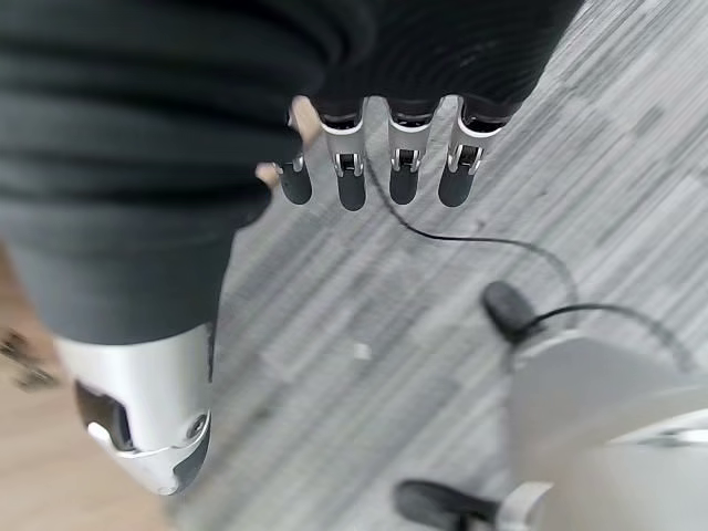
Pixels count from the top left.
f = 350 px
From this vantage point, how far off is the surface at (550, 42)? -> 7.2 centimeters
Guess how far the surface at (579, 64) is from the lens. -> 59.5 centimeters
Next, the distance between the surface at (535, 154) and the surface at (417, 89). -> 62.8 centimeters
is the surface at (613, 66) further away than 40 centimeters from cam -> Yes
